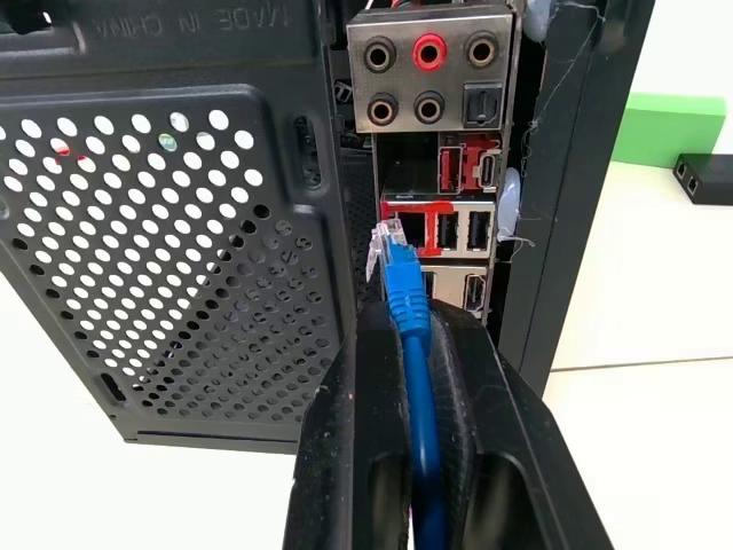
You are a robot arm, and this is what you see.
**Question:** Distance from the port strip near [441, 171] to the point at [159, 243]? Reply in plain English.
**Answer:** Roughly 8.9 centimetres.

**Question:** From the perforated vent near [172, 253], how far is the point at [495, 229]? Reply in plain English.
**Answer:** I'd say 10.0 centimetres.

**Question:** How far from the camera would you say the port strip near [441, 171] is? Reply in plain English.
**Answer:** 12.3 centimetres from the camera.

**Question:** Which has the lower depth value, the perforated vent near [172, 253] or the point at [394, 409]? Reply in plain English.
**Answer:** It's the point at [394, 409].

